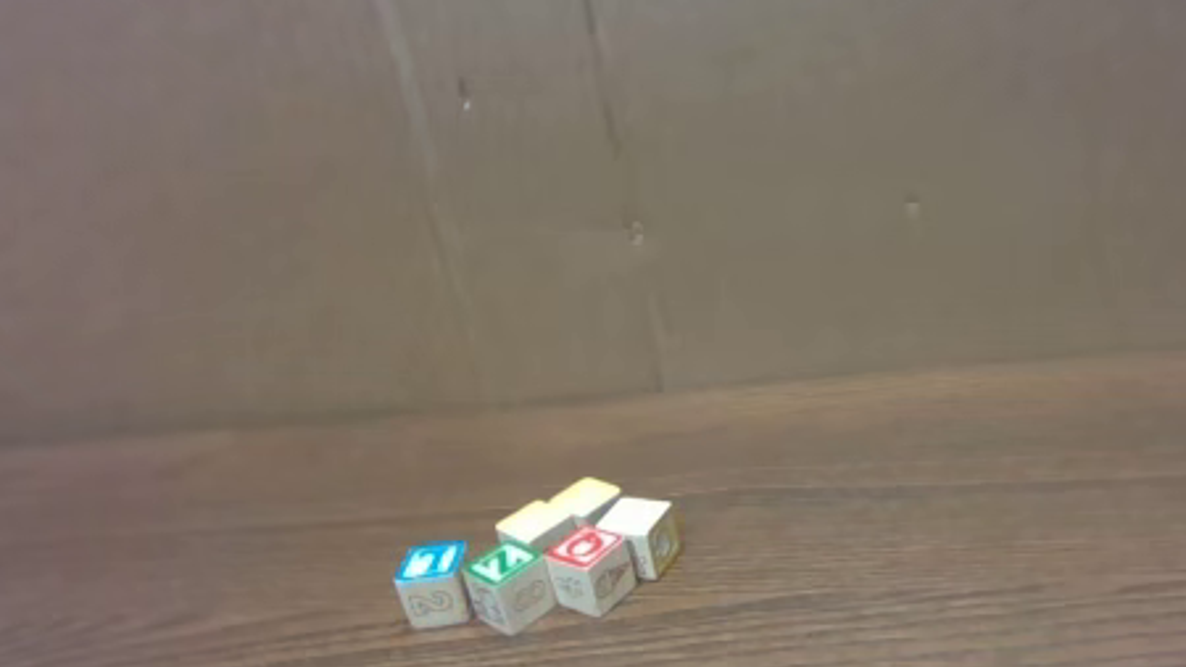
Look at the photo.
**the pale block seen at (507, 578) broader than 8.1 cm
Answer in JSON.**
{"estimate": false}

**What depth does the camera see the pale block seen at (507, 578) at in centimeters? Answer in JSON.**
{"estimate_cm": 40.6}

